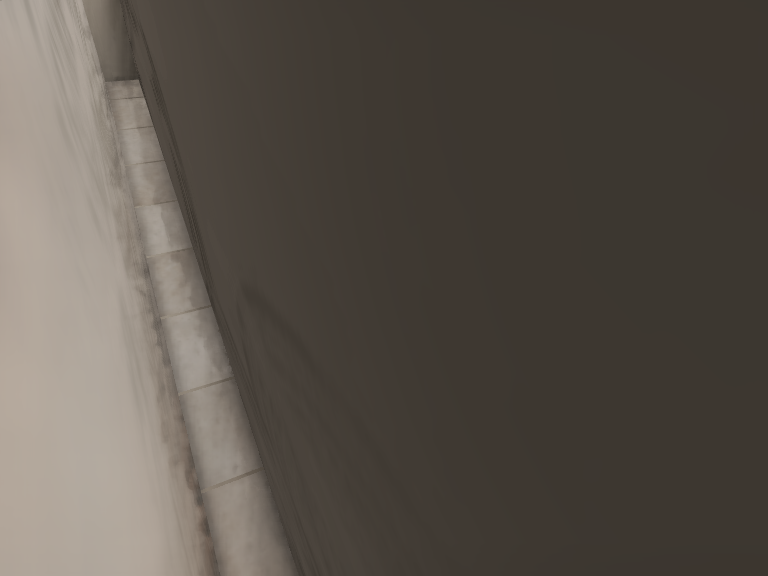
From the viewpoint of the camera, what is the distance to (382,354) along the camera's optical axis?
28.2cm

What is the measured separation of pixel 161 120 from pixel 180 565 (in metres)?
1.529

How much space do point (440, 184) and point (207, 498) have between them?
1276mm

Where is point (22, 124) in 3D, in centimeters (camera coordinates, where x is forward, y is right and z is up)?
(32.3, -23.5, 10.6)

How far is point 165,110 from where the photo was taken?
1.380 m

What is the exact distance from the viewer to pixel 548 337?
14.9 cm

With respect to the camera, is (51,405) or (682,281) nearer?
(682,281)

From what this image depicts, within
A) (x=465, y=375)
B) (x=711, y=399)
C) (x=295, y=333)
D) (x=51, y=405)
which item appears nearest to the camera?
(x=711, y=399)

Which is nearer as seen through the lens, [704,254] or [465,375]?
[704,254]

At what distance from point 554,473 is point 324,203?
0.684 ft

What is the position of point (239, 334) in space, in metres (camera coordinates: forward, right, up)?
(1.018, -0.296, -0.095)

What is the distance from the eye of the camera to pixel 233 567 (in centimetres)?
113.7

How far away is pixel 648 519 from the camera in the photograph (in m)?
0.130

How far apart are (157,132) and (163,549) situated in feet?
6.856

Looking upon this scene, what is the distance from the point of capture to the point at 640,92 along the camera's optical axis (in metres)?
0.104

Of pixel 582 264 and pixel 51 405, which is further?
pixel 51 405

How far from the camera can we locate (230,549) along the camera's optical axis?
1.162 meters

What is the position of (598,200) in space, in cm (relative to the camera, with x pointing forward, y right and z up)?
(12.0, 5.2, 2.1)

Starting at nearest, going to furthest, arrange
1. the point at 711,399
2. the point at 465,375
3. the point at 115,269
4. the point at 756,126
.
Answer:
the point at 756,126 < the point at 711,399 < the point at 465,375 < the point at 115,269

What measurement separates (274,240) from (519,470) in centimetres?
35.1

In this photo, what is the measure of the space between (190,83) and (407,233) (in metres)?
0.681

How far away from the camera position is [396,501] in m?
0.326

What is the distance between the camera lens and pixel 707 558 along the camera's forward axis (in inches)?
4.59
